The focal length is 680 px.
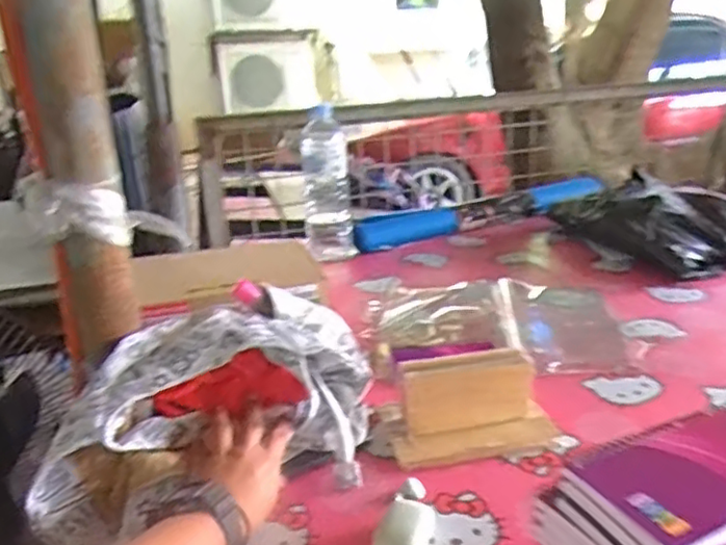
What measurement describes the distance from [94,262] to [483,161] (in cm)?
105.9

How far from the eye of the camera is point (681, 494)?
0.369 m

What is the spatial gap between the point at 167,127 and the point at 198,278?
314 mm

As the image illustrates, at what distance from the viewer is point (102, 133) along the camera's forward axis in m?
0.604

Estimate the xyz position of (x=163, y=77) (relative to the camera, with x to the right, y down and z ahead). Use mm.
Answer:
(-343, -336, 1167)

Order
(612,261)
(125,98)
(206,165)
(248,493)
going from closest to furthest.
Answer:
1. (248,493)
2. (612,261)
3. (206,165)
4. (125,98)

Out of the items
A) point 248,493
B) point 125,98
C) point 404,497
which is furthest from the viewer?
point 125,98

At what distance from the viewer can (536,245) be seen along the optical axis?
1.235 meters

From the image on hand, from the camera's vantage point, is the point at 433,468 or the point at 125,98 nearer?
the point at 433,468

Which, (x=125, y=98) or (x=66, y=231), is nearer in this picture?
(x=66, y=231)

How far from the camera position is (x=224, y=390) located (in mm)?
639

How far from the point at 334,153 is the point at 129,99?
72.5cm

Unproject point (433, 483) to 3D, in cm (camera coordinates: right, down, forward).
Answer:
(6.2, 18.7, 60.0)

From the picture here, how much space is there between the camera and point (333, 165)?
113.0 cm

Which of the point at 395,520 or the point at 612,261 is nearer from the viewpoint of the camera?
the point at 395,520

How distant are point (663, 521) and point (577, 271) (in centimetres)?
78.4

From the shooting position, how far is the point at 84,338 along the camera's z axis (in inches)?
28.07

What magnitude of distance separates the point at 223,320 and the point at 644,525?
424mm

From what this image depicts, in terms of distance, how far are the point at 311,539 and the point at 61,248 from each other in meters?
0.360

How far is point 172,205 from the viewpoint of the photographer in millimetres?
1284

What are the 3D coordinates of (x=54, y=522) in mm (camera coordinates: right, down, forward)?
(-253, 206, 556)

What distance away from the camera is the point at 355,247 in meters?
1.210

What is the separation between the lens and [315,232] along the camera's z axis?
1.199 metres
